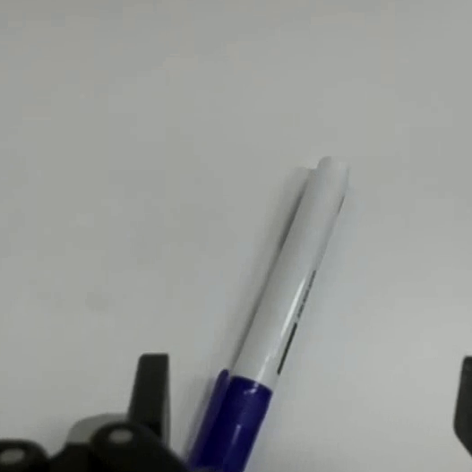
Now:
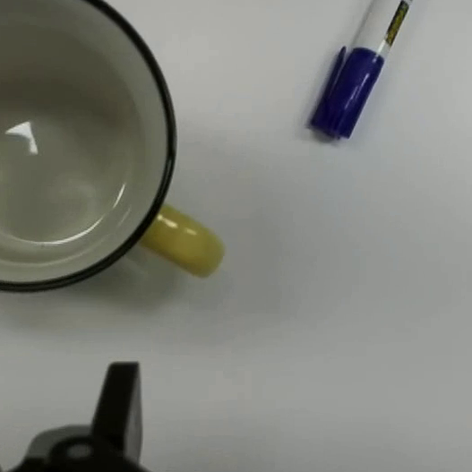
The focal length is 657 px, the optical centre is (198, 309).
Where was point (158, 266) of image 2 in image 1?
out of view
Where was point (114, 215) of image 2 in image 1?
out of view
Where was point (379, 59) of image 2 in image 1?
[266, 390]
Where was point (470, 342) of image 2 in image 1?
out of view
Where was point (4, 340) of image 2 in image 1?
out of view
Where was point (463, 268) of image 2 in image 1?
out of view
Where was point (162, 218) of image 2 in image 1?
out of view
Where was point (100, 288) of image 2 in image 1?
out of view
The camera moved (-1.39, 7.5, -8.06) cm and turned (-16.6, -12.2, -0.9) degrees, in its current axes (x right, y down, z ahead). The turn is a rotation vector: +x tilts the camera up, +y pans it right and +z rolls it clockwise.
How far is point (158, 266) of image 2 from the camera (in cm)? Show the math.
In image 1: out of view, so can't triangulate
Depth: about 29.4 cm
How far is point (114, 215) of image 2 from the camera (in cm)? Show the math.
In image 1: out of view, so can't triangulate
Depth: about 25.9 cm
